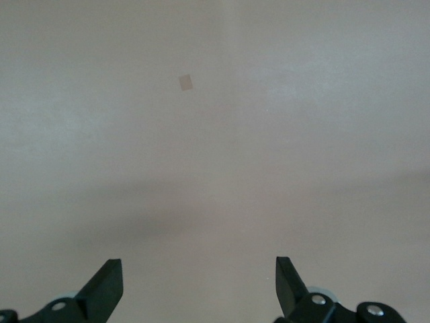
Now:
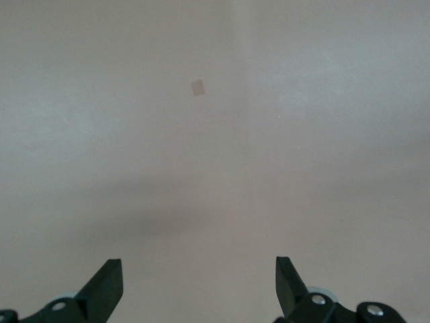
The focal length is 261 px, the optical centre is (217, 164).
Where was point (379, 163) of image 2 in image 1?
[367, 157]
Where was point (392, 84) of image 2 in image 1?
[378, 77]
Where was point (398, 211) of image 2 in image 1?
[386, 204]
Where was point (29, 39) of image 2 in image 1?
[12, 33]
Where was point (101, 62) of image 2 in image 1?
[87, 57]
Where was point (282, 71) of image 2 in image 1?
[270, 65]
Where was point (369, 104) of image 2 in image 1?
[357, 98]
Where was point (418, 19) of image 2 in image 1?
[402, 13]
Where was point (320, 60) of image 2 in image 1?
[307, 54]
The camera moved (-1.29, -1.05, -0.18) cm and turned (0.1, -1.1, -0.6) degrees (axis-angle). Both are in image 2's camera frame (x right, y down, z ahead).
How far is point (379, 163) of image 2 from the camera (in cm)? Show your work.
Same point in image 1: (367, 157)
Lens distortion: small
Without the rotation = (367, 157) rotated by (-0.1, 1.1, 0.6) degrees = (374, 159)
Shift in x = 374 − 379 = -5 px, too small to triangulate
Depth by eye ≈ 54.9 cm
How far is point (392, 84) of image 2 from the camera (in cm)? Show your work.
Same point in image 1: (378, 77)
Lens distortion: small
Without the rotation = (378, 77) rotated by (-0.1, 1.1, 0.6) degrees = (386, 78)
Shift in x = 386 − 392 = -6 px, too small to triangulate
Depth by eye ≈ 52.4 cm
